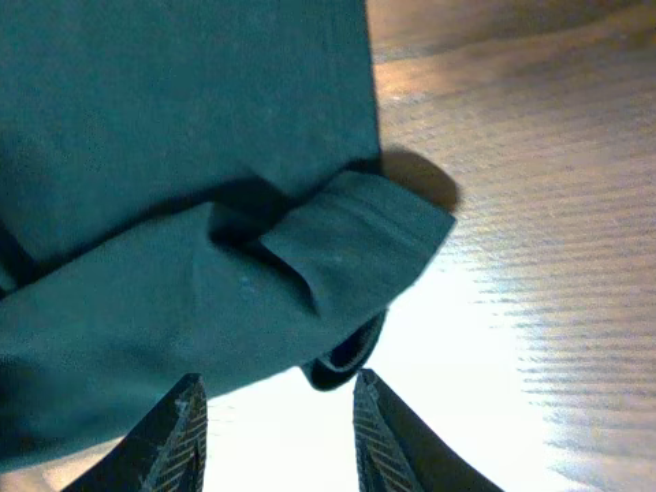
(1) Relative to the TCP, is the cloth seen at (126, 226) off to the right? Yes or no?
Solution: No
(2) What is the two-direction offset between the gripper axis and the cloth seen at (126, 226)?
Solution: Left 9.0 cm, down 2.9 cm
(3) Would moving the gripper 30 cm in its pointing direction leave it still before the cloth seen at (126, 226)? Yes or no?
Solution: No
